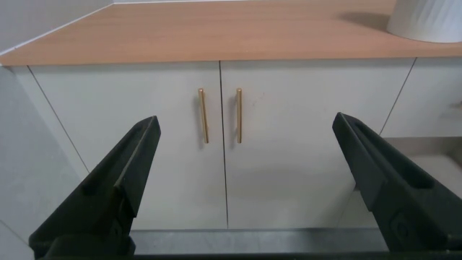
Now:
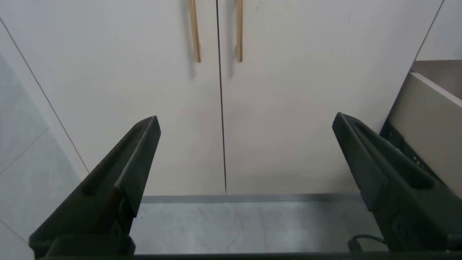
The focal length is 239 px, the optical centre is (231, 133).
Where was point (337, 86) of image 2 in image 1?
[319, 153]
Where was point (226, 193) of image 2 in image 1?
[227, 226]
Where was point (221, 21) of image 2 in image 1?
[224, 113]
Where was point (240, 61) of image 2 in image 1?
[239, 142]
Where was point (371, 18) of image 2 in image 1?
[343, 110]
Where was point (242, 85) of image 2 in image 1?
[241, 153]
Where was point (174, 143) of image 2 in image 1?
[184, 192]
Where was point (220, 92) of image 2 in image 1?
[223, 157]
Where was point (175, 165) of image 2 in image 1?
[184, 207]
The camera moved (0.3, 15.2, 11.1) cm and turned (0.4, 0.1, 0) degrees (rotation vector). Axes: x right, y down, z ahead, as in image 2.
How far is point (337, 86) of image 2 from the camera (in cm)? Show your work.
Same point in image 1: (319, 153)
Lens distortion: small
With the camera's turn undone = (319, 153) rotated by (-0.4, -0.1, 0) degrees = (319, 155)
Disparity in y = 155 - 86 = 69 px
Pixels from centre = 155 - 133 = 22 px
Depth = (focal length * move down - pixels from centre * move ahead) / disparity = (239 * 15.2 - 22 * 11.1) / 69 = (3632.8 - 244.2) / 69 = 3388.6 / 69 = 49.1 cm
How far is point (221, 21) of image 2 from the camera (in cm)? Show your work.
Same point in image 1: (224, 113)
Lens distortion: small
With the camera's turn undone = (224, 113) rotated by (-0.4, -0.1, 0) degrees = (224, 115)
Disparity in y = 115 - 21 = 94 px
Pixels from centre = 115 - 133 = -18 px
Depth = (focal length * move down - pixels from centre * move ahead) / disparity = (239 * 15.2 - (-18) * 11.1) / 94 = (3632.8 - (-199.8)) / 94 = 3832.6 / 94 = 40.8 cm
